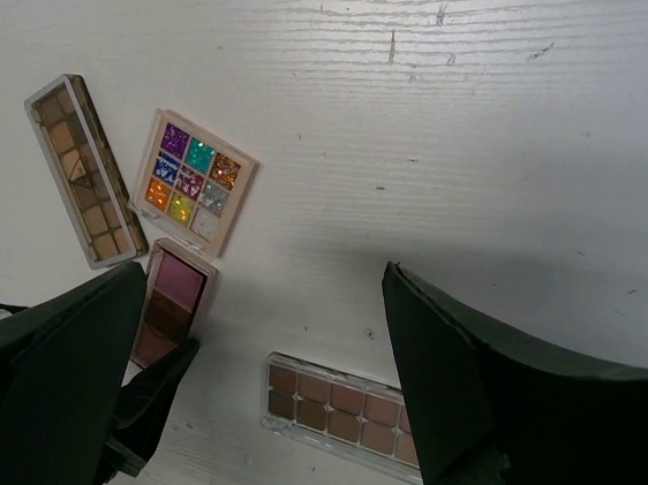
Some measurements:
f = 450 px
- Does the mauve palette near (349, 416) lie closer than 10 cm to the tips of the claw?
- no
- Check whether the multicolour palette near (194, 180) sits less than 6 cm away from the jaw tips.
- no
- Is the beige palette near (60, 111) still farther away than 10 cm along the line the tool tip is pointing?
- yes
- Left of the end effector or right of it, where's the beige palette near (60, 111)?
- left
